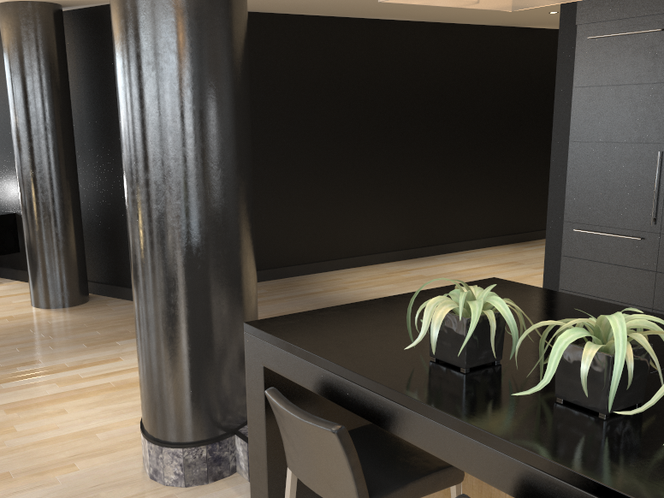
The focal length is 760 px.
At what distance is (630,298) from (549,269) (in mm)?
655

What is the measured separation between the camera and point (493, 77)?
968 centimetres

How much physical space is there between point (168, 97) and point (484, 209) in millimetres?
7180

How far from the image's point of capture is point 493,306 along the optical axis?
80.9 inches

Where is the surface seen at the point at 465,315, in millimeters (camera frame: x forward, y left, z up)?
(2027, -356, -178)

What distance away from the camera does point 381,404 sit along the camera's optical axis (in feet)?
6.29

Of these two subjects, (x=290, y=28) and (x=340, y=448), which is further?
(x=290, y=28)

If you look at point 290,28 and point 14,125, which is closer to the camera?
point 14,125

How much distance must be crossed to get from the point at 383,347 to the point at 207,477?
5.76 feet

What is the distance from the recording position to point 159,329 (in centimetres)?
343

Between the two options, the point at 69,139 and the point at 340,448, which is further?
the point at 69,139

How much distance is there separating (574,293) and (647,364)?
3.59 metres

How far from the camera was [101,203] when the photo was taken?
736 centimetres

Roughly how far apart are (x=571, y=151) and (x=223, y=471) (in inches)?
123

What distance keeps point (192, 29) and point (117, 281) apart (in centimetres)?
461

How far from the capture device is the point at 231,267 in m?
3.56

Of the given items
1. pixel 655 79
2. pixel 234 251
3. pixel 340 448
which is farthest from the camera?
pixel 655 79

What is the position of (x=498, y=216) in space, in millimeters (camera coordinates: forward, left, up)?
(10089, -2171, 419)

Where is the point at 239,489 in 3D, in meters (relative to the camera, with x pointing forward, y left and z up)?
(3.53, 0.44, -1.15)

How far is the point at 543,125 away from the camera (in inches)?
407

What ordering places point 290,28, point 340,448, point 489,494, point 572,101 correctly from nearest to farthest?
point 340,448
point 489,494
point 572,101
point 290,28

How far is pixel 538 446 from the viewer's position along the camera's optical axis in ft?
5.06

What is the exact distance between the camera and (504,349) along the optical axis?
7.19 ft
